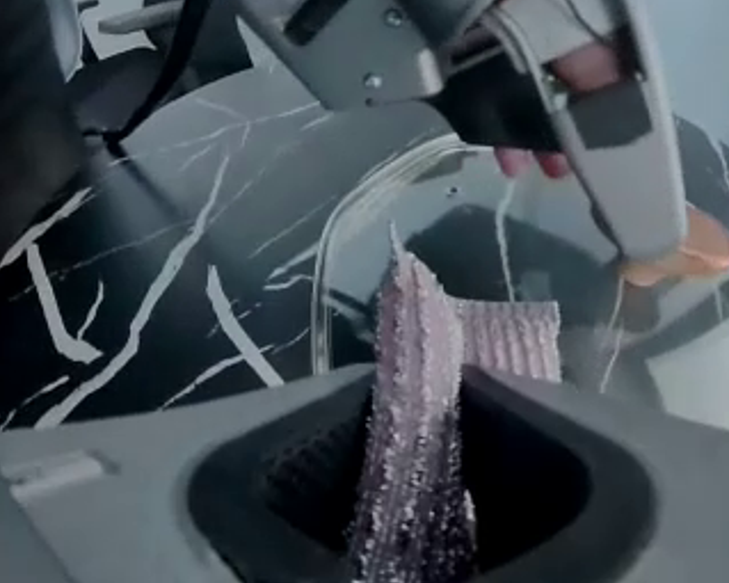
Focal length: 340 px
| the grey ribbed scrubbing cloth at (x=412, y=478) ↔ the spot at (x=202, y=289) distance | 5 in |
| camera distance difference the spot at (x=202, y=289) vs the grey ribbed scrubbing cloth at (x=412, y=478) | 4 in |
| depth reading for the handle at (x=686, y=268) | 4 in |
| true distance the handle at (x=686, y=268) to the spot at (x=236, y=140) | 11 in |
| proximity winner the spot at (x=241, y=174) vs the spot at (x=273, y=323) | the spot at (x=273, y=323) |
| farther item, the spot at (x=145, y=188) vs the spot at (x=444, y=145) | the spot at (x=444, y=145) |
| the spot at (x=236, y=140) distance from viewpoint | 9 in |
